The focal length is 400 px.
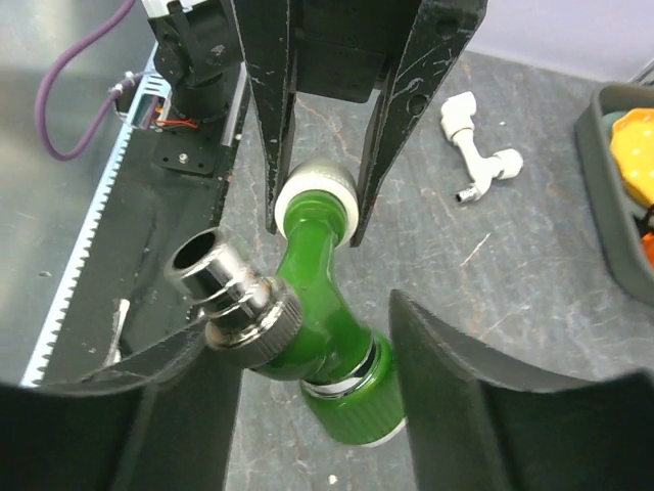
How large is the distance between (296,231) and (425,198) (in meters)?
0.387

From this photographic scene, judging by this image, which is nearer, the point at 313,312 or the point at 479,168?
the point at 313,312

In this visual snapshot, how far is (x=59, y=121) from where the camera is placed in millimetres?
463

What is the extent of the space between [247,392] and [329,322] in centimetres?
29.6

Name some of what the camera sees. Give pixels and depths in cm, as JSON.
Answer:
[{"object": "all-white faucet", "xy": [475, 153], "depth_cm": 53.1}]

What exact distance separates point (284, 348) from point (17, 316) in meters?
0.389

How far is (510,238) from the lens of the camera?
0.513 metres

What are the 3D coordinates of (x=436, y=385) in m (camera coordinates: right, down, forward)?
(0.025, 0.031, 0.090)

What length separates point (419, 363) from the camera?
10.6cm

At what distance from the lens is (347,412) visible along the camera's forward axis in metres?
0.130

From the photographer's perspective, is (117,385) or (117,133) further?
(117,133)

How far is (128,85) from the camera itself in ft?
1.643

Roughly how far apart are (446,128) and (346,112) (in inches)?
5.48

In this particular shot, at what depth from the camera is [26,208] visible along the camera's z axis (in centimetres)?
41.2

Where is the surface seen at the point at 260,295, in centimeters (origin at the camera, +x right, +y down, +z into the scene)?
(-1.5, 1.1, 9.4)

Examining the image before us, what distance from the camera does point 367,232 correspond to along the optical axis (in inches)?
18.80

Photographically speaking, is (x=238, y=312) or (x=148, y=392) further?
(x=238, y=312)

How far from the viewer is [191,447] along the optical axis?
85 millimetres
